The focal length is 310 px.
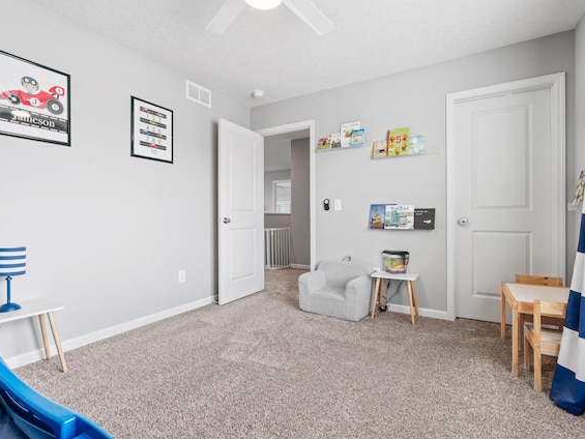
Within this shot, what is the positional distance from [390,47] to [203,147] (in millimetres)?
2072

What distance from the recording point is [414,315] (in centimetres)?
281

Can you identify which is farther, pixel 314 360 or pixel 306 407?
pixel 314 360

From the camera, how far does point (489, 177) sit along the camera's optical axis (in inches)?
108

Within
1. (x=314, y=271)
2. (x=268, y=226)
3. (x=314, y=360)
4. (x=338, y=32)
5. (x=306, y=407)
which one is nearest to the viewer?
(x=306, y=407)

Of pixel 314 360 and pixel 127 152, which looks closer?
pixel 314 360

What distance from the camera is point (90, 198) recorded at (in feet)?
7.77

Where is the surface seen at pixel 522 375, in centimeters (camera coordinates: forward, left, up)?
(181, -136, -92)

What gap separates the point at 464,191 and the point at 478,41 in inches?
49.2

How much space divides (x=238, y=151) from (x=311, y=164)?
0.85 m

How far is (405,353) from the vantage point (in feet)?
6.95

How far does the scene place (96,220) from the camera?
241 centimetres

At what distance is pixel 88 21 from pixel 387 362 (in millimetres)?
3189

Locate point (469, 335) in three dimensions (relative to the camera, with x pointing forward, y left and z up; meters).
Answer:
(2.42, -1.40, -0.92)

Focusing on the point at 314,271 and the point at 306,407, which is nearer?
the point at 306,407

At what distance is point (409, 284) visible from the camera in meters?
2.75

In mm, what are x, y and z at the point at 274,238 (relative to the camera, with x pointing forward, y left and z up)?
(6053, 344, -377)

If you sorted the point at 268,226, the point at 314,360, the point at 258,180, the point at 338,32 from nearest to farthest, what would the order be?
the point at 314,360
the point at 338,32
the point at 258,180
the point at 268,226

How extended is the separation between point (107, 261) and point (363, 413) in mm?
2171

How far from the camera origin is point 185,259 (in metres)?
3.17

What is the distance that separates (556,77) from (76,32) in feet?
12.2

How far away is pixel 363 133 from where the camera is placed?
3.24 m

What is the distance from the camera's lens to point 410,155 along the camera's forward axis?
3.02 meters
